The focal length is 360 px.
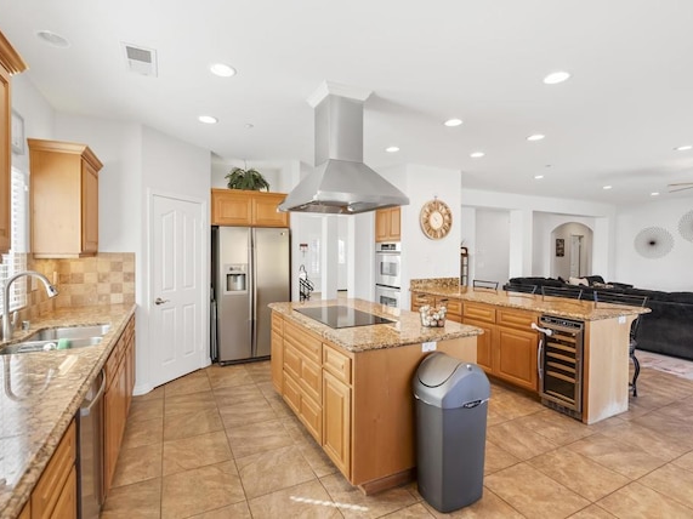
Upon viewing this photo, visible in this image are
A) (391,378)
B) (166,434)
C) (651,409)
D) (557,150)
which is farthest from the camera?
(557,150)

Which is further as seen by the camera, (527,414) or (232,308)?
(232,308)

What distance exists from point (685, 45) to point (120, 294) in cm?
466

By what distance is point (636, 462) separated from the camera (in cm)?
247

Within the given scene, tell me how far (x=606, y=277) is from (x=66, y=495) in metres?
11.3

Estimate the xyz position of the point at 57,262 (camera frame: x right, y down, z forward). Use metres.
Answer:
(-2.58, 0.03, 3.20)

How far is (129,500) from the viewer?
80.5 inches

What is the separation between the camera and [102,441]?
6.05ft

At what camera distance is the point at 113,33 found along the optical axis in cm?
204

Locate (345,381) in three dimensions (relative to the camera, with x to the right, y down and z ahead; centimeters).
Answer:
(-1, 71, 211)

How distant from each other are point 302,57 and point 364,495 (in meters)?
2.67

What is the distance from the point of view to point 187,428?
9.40 feet

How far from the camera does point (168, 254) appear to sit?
150 inches

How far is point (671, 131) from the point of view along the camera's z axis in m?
3.65

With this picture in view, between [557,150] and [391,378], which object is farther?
[557,150]

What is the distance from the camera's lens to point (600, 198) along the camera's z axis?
8129 millimetres

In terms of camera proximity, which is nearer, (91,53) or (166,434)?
(91,53)

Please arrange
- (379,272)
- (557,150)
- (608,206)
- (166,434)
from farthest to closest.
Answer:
(608,206) → (379,272) → (557,150) → (166,434)

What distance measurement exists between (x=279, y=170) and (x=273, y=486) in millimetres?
4388

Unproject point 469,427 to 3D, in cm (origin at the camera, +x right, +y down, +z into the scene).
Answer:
(66, 91, 198)

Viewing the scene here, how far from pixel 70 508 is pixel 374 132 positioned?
3497 mm

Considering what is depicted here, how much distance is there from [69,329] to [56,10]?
194 centimetres

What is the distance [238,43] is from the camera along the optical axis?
6.94 ft
